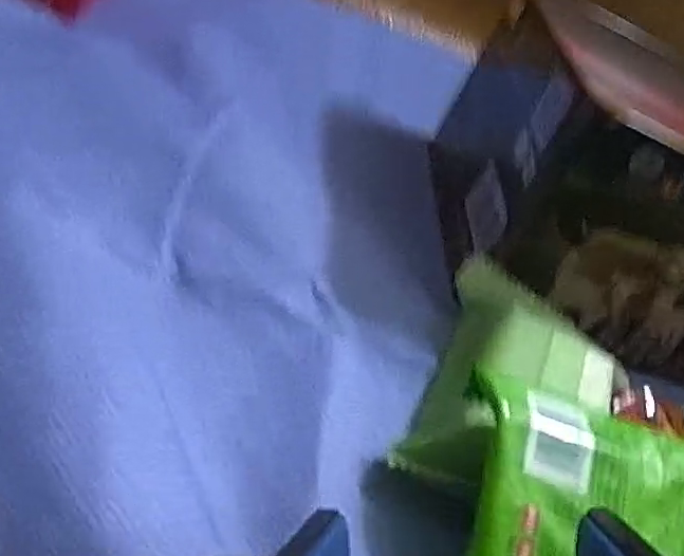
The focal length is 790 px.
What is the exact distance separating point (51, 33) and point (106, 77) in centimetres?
3.5

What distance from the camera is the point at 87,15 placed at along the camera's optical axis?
0.997 feet

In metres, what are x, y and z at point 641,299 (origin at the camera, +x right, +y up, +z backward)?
(0.099, -0.006, -0.248)

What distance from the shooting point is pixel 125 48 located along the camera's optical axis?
0.948ft

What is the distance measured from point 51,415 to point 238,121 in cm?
14.1

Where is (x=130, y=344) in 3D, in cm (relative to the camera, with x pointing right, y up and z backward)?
(-5.2, -1.5, -18.7)

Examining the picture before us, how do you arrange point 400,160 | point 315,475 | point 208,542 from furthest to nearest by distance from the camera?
point 400,160, point 315,475, point 208,542

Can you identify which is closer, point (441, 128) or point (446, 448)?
point (446, 448)

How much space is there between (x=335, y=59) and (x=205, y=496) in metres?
0.231

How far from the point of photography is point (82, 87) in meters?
0.258

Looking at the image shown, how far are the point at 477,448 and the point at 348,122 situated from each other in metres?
0.169

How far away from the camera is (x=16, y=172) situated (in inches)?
8.39

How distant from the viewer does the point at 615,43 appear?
0.318m

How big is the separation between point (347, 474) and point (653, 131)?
128mm

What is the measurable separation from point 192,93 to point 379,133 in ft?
0.262

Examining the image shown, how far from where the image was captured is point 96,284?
0.641 feet

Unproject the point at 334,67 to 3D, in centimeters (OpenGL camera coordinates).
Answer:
(-0.5, 9.3, -34.0)

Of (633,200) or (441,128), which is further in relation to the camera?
(441,128)

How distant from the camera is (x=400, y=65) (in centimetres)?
37.5

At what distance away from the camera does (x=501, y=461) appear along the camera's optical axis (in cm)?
16.8

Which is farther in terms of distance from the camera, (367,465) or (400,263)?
(400,263)

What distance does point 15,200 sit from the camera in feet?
0.665

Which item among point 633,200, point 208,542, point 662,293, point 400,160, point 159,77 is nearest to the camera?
point 208,542
